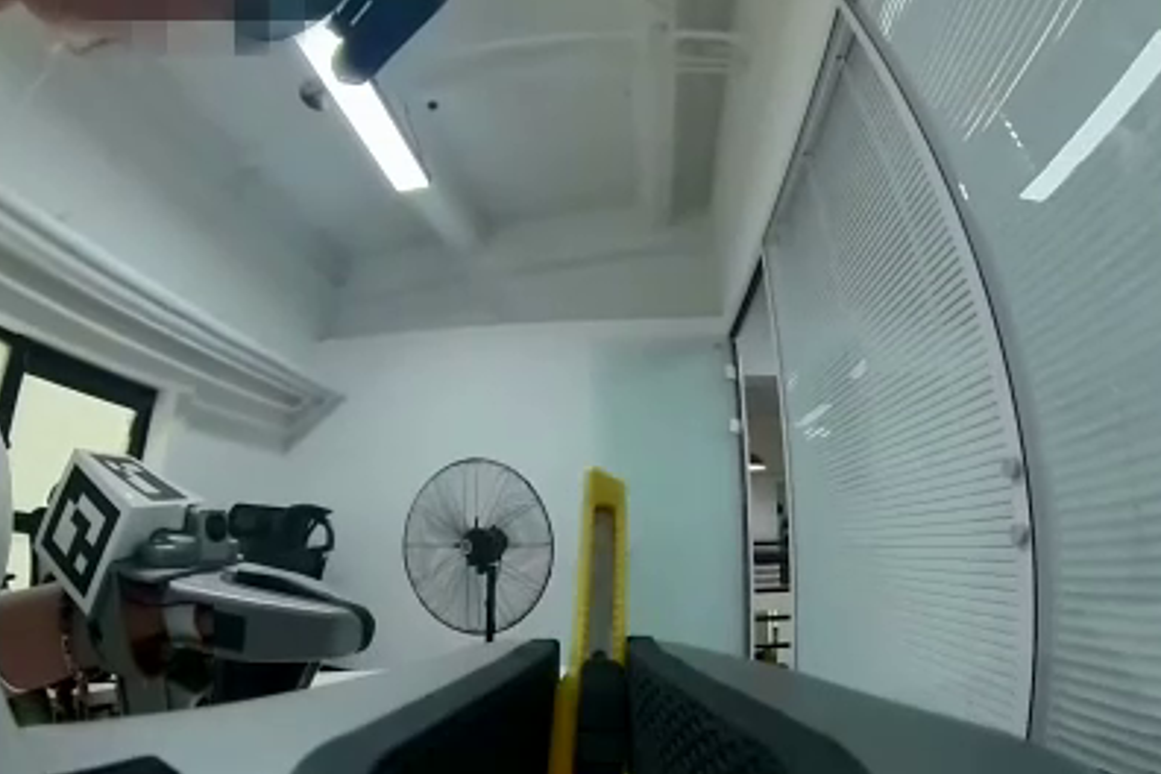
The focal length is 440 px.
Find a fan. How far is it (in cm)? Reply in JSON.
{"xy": [476, 546], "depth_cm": 191.6}
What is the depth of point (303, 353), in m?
3.093
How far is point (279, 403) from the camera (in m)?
2.951
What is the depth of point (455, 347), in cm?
303.8
